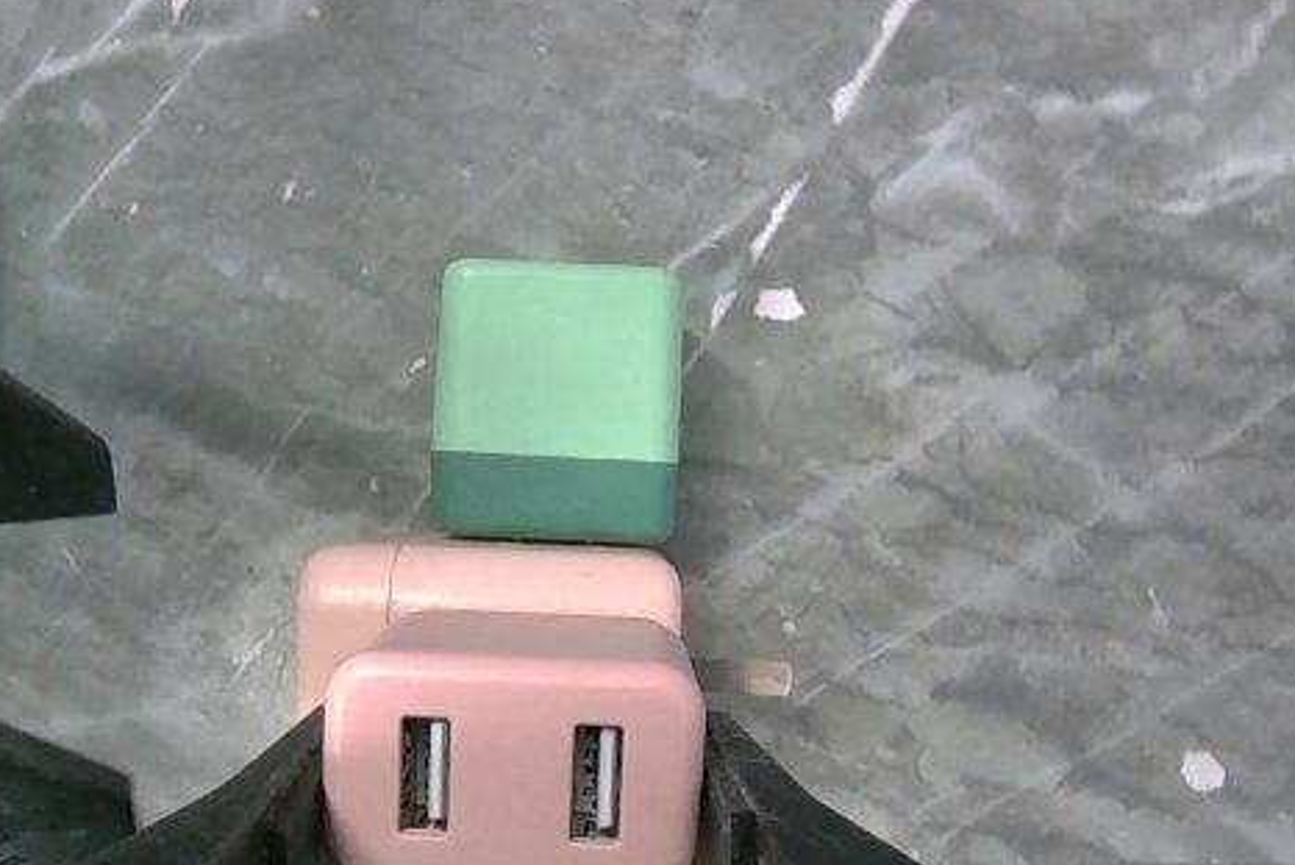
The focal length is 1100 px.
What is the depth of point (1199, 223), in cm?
18.3
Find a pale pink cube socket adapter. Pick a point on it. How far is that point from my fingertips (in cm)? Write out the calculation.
Where the fingertips would meet: pixel (553, 722), depth: about 14.9 cm
Pale pink cube socket adapter: pixel (440, 579), depth: about 15.9 cm
Forward = object depth - fingertip depth = 15.9 - 14.9 = 1.0 cm
Right of the fingertips: about -1.7 cm
Down from the fingertips: about -2.0 cm
Distance = sqrt(forward^2 + right^2 + down^2) = sqrt(1.0^2 + (-1.7)^2 + (-2.0)^2) = 2.8 cm
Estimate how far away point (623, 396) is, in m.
0.18
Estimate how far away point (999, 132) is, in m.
0.19
